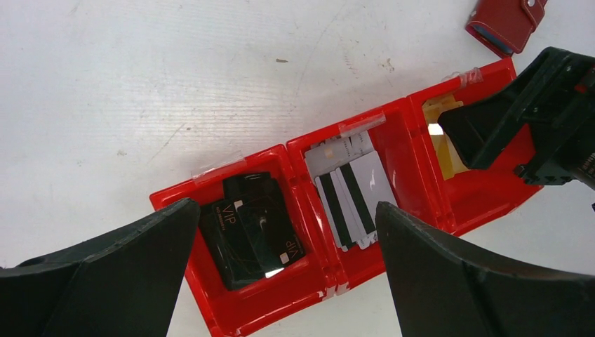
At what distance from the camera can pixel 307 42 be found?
0.336 meters

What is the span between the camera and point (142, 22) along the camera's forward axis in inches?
12.00

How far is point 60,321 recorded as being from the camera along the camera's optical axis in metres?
0.065

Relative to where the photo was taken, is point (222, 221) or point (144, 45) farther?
point (144, 45)

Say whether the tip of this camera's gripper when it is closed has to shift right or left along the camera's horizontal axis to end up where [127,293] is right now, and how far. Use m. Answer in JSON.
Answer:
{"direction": "left", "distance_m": 0.045}

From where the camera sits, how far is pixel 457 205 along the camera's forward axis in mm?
328

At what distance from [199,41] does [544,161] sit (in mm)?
329

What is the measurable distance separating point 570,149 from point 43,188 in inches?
18.36

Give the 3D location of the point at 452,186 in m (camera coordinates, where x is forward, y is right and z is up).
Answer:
(0.349, 0.181, -0.016)

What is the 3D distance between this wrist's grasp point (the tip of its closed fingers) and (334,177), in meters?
0.153

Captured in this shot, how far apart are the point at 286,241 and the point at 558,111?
0.787ft

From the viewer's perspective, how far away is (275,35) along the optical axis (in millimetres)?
329

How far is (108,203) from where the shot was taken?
315mm

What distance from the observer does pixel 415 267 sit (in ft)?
0.328

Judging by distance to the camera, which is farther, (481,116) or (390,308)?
(390,308)

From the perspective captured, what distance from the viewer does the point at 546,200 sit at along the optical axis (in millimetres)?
411

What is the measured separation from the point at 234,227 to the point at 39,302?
21.8 centimetres

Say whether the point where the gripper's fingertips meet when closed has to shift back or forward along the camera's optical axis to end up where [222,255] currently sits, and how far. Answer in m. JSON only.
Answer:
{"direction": "forward", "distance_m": 0.128}

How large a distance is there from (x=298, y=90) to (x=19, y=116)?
279mm

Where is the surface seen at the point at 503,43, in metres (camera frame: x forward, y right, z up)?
(0.359, 0.248, 0.153)

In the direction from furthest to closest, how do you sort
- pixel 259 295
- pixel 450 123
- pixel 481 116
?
pixel 259 295 > pixel 450 123 > pixel 481 116

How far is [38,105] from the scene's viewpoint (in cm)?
29.6

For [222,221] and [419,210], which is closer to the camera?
[222,221]

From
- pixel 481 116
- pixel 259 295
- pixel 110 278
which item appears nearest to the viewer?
pixel 110 278

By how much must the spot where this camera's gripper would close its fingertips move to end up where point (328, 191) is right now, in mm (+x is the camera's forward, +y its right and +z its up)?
(145, 37, -2)

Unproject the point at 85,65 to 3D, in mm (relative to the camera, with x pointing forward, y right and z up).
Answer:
(300, -210, 106)

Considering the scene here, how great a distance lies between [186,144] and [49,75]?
145 mm
